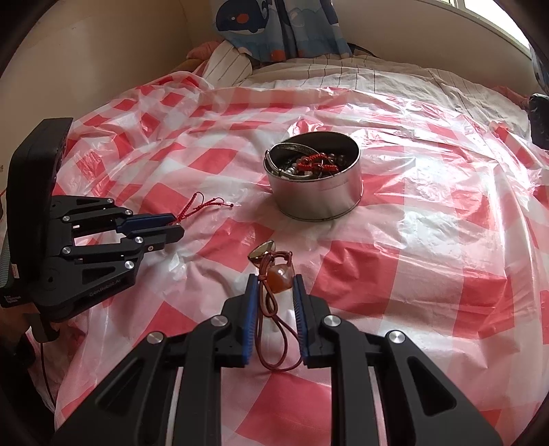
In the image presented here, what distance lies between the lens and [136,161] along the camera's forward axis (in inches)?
13.46

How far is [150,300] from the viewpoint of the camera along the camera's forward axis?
162mm

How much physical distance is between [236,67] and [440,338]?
0.866 m

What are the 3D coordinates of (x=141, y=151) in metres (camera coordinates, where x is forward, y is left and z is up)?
(0.402, 0.319, 0.187)

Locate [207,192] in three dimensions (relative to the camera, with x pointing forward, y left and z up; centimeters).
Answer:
(23.5, 7.9, 4.3)

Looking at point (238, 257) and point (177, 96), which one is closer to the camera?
point (238, 257)

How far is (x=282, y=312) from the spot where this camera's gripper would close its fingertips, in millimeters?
24

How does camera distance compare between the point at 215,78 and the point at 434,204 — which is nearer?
the point at 434,204

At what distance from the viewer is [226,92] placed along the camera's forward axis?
0.455 m

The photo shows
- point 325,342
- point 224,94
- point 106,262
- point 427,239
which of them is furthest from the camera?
point 224,94

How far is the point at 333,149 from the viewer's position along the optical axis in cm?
21.9

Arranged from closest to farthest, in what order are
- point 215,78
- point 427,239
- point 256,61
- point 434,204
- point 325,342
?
point 325,342, point 427,239, point 434,204, point 215,78, point 256,61

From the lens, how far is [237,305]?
0.294ft

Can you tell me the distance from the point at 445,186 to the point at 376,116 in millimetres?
215

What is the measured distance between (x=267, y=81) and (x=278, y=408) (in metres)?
0.793

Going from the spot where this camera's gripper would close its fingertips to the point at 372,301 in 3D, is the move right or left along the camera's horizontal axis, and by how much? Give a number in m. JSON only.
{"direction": "right", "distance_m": 0.064}

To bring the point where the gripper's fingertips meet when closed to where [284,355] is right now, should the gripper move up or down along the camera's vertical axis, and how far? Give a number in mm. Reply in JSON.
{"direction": "down", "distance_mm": 46}

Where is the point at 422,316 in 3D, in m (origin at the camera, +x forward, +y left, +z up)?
(0.108, -0.098, -0.058)

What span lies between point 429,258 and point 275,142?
246 mm

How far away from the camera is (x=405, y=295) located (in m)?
0.119

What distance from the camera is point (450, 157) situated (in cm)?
20.1

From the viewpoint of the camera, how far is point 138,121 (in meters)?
0.394

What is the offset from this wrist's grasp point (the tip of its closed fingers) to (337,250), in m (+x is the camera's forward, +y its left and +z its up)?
(0.030, -0.047, 0.021)

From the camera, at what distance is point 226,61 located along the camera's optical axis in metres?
0.560

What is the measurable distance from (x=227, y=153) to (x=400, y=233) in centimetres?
24.6

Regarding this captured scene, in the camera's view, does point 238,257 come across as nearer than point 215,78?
Yes

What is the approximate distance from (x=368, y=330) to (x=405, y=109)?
430 millimetres
